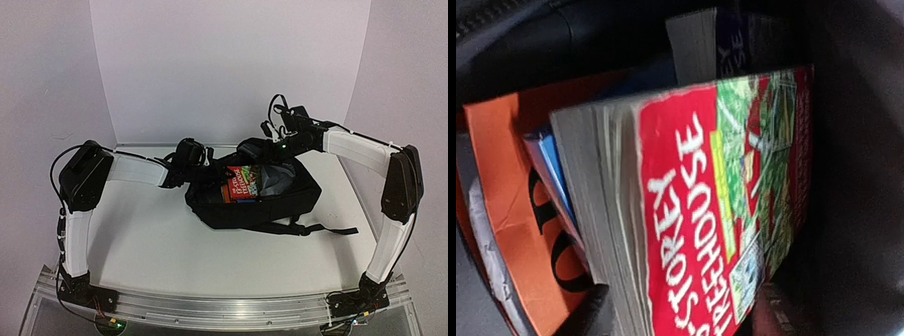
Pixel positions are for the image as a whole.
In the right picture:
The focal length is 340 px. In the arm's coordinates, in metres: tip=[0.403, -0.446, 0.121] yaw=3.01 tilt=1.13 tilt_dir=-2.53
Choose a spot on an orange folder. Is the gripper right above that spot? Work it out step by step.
Orange folder: at (505, 180)
Spot straight below the gripper: (573, 269)
Error right in the image ~ -0.032 m
Error up in the image ~ 0.034 m
Image right, in the arm's axes = (cos(yaw), sin(yaw)) = (cos(3.01), sin(3.01)) = (-0.991, 0.131)
Image up, in the arm's axes = (-sin(yaw), cos(yaw)) = (-0.131, -0.991)
Move = error right * image right + error up * image up = -0.032 * (-0.991, 0.131) + 0.034 * (-0.131, -0.991) = (0.027, -0.038) m
New position = tip + move = (0.403, -0.446) + (0.027, -0.038) = (0.430, -0.484) m
Distance to move = sqrt(0.027**2 + (-0.038)**2) = 0.047 m
Lined up (within 0.02 m)? 0.047 >= 0.02, so no
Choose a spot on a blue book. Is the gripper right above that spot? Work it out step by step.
Blue book: at (548, 162)
Spot straight below the gripper: (573, 269)
Error right in the image ~ -0.026 m
Error up in the image ~ 0.040 m
Image right, in the arm's axes = (cos(yaw), sin(yaw)) = (cos(3.01), sin(3.01)) = (-0.991, 0.131)
Image up, in the arm's axes = (-sin(yaw), cos(yaw)) = (-0.131, -0.991)
Move = error right * image right + error up * image up = -0.026 * (-0.991, 0.131) + 0.040 * (-0.131, -0.991) = (0.021, -0.043) m
New position = tip + move = (0.403, -0.446) + (0.021, -0.043) = (0.424, -0.489) m
Distance to move = sqrt(0.021**2 + (-0.043)**2) = 0.048 m
Lined up (within 0.02 m)? 0.048 >= 0.02, so no
